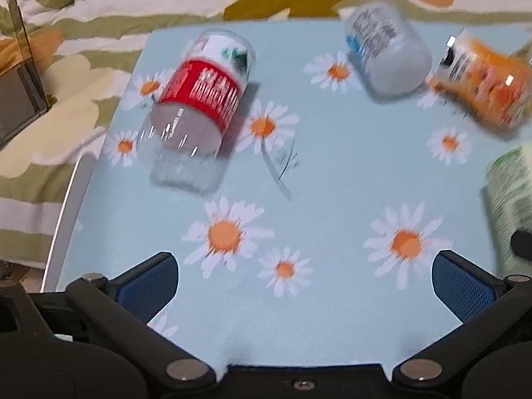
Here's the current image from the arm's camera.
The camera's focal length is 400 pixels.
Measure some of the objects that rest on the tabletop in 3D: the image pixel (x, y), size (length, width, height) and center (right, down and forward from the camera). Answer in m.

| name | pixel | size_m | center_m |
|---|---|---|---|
| white plastic bottle | [180, 139] | [0.127, 0.062, 0.060] | [-0.050, -0.074, 0.318] |
| clear bottle red label | [201, 85] | [0.052, 0.043, 0.060] | [-0.048, -0.074, 0.318] |

